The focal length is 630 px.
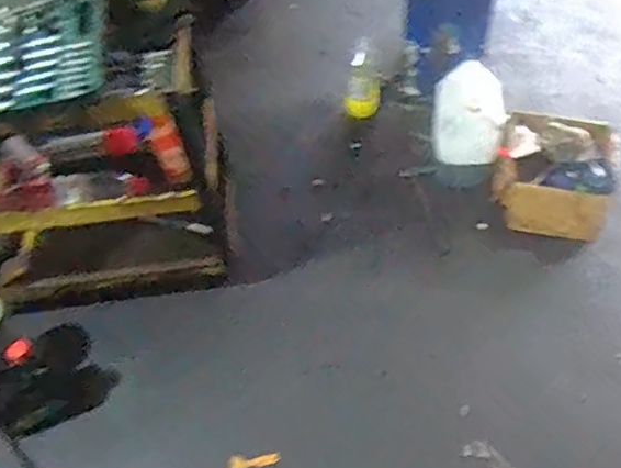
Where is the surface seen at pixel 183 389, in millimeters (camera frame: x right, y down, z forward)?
(-362, 445, 1812)

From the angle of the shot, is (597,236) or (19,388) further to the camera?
(597,236)

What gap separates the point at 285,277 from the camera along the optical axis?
1.924 m

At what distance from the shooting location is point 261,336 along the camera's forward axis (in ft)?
6.124

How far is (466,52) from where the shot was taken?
2.098 m

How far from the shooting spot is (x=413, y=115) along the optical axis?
2.344 m

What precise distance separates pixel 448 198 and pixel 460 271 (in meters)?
0.237

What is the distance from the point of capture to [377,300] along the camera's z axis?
1893 mm

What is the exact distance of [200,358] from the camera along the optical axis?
1854 mm

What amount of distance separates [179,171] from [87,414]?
2.441ft

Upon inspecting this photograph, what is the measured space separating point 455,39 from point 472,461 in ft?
4.271

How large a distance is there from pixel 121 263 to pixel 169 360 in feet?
1.028

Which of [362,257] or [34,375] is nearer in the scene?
[34,375]

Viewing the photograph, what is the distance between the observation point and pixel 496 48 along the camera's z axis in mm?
2461

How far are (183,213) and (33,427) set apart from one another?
0.717 meters

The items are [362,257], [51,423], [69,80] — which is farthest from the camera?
[362,257]

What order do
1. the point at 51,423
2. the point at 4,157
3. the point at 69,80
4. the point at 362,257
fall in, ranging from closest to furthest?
the point at 69,80 → the point at 4,157 → the point at 51,423 → the point at 362,257

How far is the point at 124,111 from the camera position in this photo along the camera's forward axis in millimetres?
1315

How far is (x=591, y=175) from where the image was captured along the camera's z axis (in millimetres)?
1859

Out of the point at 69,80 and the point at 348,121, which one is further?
the point at 348,121

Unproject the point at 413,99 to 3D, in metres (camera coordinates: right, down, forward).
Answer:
(0.373, -0.489, 2.293)

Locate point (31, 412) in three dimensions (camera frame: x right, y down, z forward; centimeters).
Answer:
(-74.7, 47.8, 170.7)

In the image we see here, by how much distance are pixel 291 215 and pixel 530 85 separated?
1.234m
